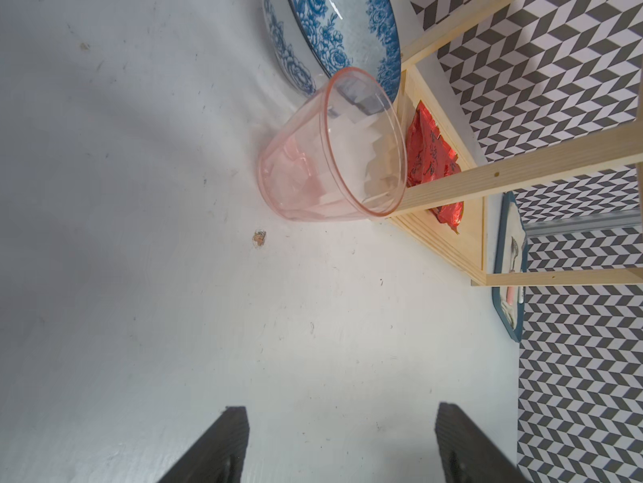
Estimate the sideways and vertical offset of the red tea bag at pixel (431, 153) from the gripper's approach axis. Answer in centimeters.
The sideways and vertical offset from the gripper's axis to the red tea bag at pixel (431, 153) is 10.8 centimeters right and 5.2 centimeters up.
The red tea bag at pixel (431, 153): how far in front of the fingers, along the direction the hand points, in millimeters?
Projected onto the approach axis, the distance from the fingertips to the red tea bag at pixel (431, 153) comes to 241 millimeters.
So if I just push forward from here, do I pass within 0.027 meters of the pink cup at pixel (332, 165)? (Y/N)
N
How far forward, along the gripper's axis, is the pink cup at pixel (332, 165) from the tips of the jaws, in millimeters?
Ignoring sideways offset, the pink cup at pixel (332, 165) is ahead of the fingertips along the approach axis by 71 millimeters.
